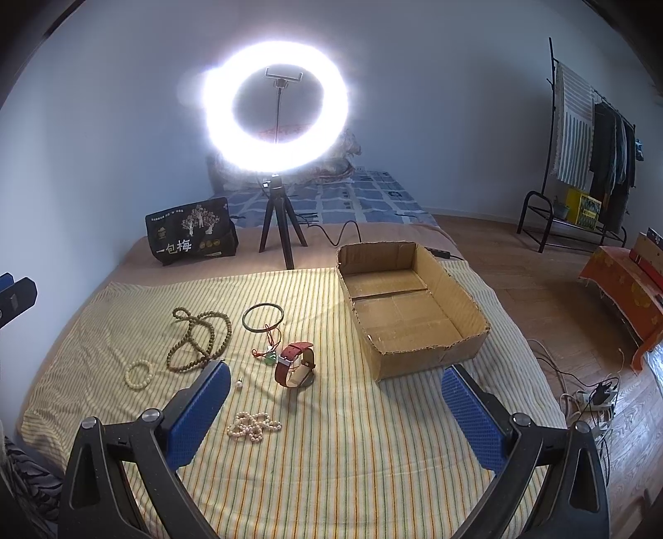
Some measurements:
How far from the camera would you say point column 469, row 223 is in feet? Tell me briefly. Maybe 6 feet.
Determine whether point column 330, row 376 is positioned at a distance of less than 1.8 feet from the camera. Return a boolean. True
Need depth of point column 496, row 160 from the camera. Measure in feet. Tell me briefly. I'd say 5 feet.
